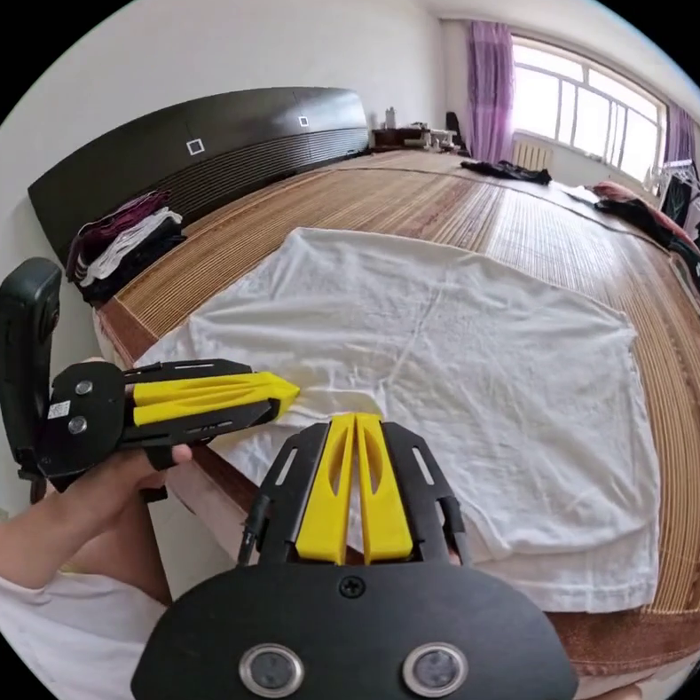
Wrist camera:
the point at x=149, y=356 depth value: 31.3 cm
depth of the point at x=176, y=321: 36.4 cm
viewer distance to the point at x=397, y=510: 6.2 cm
